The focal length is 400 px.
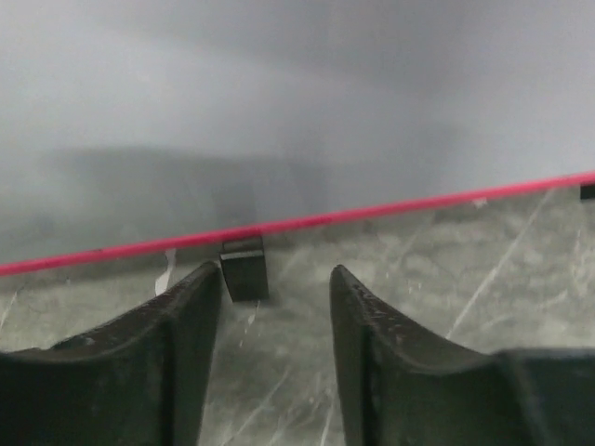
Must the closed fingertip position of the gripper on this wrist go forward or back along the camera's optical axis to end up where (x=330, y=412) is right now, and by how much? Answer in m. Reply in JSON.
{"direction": "forward", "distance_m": 0.021}

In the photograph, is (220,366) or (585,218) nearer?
(220,366)

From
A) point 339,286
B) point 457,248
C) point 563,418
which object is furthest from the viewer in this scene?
point 457,248

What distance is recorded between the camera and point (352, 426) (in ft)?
0.323

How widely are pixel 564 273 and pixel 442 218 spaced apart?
0.228 ft

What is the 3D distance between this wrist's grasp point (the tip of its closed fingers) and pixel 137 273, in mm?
51

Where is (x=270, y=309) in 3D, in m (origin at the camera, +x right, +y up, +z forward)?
(-0.011, -0.035, 0.159)

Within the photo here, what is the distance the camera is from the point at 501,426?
0.122 ft

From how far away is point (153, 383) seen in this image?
0.079m

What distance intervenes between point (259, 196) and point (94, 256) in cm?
5.3

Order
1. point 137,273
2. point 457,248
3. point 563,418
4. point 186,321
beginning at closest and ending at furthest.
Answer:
point 563,418 < point 186,321 < point 137,273 < point 457,248

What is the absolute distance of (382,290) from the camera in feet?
0.551

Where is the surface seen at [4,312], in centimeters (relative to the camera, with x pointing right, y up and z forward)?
(-10.5, -3.2, 13.9)

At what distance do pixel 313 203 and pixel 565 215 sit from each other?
13.2 cm

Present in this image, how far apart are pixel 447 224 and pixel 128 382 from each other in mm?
141

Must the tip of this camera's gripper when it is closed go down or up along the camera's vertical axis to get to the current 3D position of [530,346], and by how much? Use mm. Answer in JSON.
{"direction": "down", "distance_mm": 39}

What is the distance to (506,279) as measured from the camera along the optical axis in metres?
0.180

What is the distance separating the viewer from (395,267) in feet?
0.551

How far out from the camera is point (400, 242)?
16.7cm

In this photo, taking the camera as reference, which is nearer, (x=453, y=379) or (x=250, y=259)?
(x=453, y=379)

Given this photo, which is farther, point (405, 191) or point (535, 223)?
point (535, 223)

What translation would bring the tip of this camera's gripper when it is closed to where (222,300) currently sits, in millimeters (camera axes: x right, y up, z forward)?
(-20, -12, 6)

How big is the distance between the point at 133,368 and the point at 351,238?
4.26 inches

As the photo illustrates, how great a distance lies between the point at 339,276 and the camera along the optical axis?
5.22 inches

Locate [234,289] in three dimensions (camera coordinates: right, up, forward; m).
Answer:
(-0.020, -0.021, 0.129)

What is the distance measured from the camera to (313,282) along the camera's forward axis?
0.162 m

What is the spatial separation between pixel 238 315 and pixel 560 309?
0.149 metres
